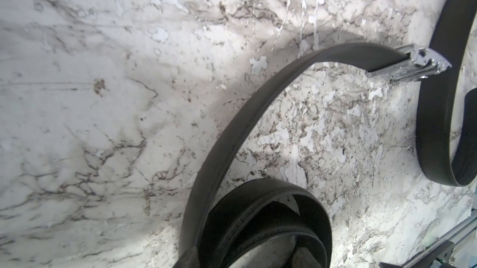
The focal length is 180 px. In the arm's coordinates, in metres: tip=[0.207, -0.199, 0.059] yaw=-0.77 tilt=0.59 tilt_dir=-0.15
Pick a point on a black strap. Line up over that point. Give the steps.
Black strap: pixel (438, 101)
Where the gripper would land: (211, 215)
Error right in the image: about 0.300 m
Error up in the image: about 0.092 m
Image right, in the arm's axes = (cos(yaw), sin(yaw)) = (cos(-0.77), sin(-0.77)) = (0.718, -0.696)
Image up, in the arm's axes = (-sin(yaw), cos(yaw)) = (0.696, 0.718)
Move = error right * image right + error up * image up = 0.300 * (0.718, -0.696) + 0.092 * (0.696, 0.718) = (0.279, -0.143) m
New position = tip + move = (0.207, -0.199) + (0.279, -0.143) = (0.486, -0.342) m
Length of the move = sqrt(0.279^2 + (-0.143)^2) = 0.314 m
Already lined up (within 0.02 m)? 0.314 >= 0.02, so no
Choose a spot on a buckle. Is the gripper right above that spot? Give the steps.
Buckle: pixel (425, 64)
Where the gripper would land: (211, 215)
Error right in the image: about 0.211 m
Error up in the image: about 0.120 m
Image right, in the arm's axes = (cos(yaw), sin(yaw)) = (cos(-0.77), sin(-0.77)) = (0.718, -0.696)
Image up, in the arm's axes = (-sin(yaw), cos(yaw)) = (0.696, 0.718)
Move = error right * image right + error up * image up = 0.211 * (0.718, -0.696) + 0.120 * (0.696, 0.718) = (0.235, -0.061) m
New position = tip + move = (0.207, -0.199) + (0.235, -0.061) = (0.442, -0.260) m
Length of the move = sqrt(0.235^2 + (-0.061)^2) = 0.243 m
Lined up (within 0.02 m)? 0.243 >= 0.02, so no
